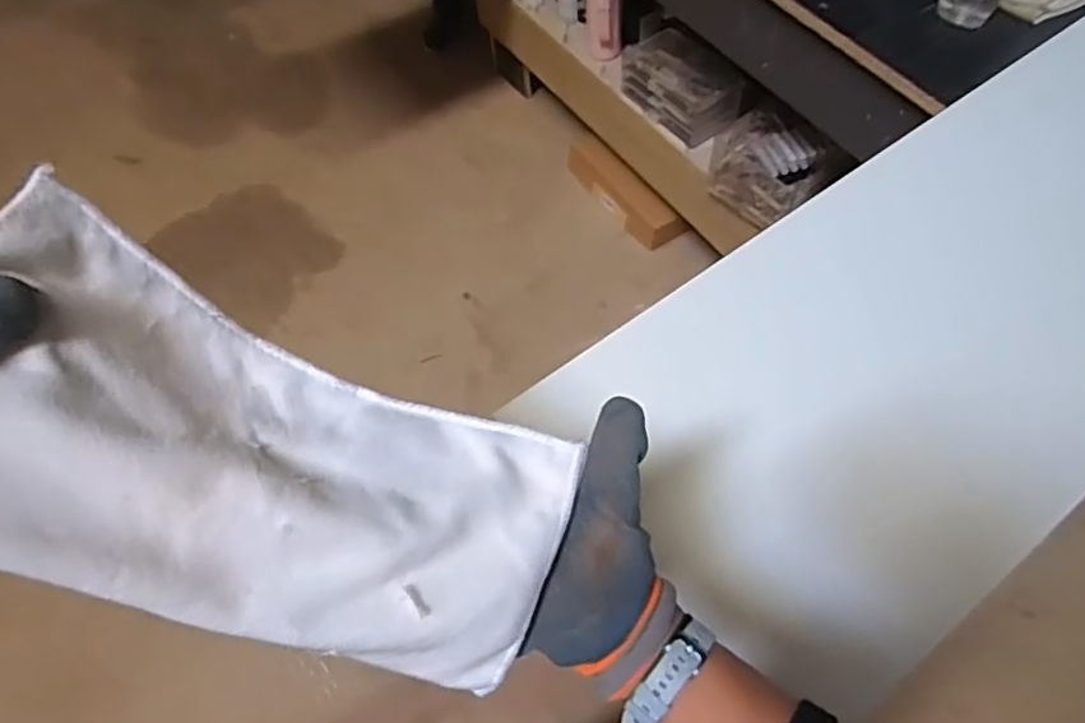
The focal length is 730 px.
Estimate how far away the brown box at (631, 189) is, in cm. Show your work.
Edges: (574, 144), (670, 241)
Physical size ≈ 33.3 cm
Size in pixels = √((670 - 574)² + (241 - 144)²) = 136 px
Distance = focal length · physical size / size in pixels = 730 · 33.3 / 136 = 178.7 cm
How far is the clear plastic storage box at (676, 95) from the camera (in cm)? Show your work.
Edges: (626, 48), (729, 127)
Physical size ≈ 26.5 cm
Size in pixels = √((729 - 626)² + (127 - 48)²) = 130 px
Distance = focal length · physical size / size in pixels = 730 · 26.5 / 130 = 148.8 cm
